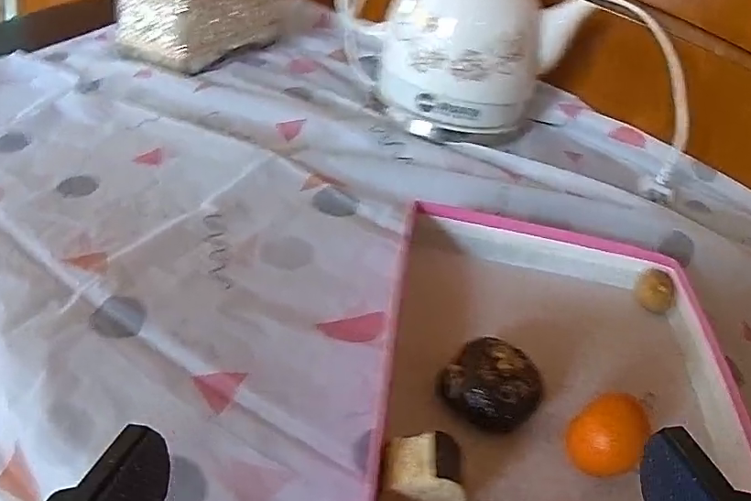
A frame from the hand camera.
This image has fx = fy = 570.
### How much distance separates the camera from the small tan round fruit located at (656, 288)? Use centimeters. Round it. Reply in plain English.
The range from the camera to the small tan round fruit located at (656, 288) is 34 centimeters.

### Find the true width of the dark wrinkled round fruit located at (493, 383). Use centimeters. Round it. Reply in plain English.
For the dark wrinkled round fruit located at (493, 383), the width is 4 centimeters.

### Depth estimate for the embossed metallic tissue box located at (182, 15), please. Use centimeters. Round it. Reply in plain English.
The estimated depth of the embossed metallic tissue box located at (182, 15) from the camera is 48 centimeters.

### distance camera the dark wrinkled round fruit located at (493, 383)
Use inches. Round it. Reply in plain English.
The camera is separated from the dark wrinkled round fruit located at (493, 383) by 10 inches.

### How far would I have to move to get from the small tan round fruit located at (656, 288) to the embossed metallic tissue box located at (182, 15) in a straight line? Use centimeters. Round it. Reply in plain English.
The small tan round fruit located at (656, 288) and the embossed metallic tissue box located at (182, 15) are 48 centimeters apart.

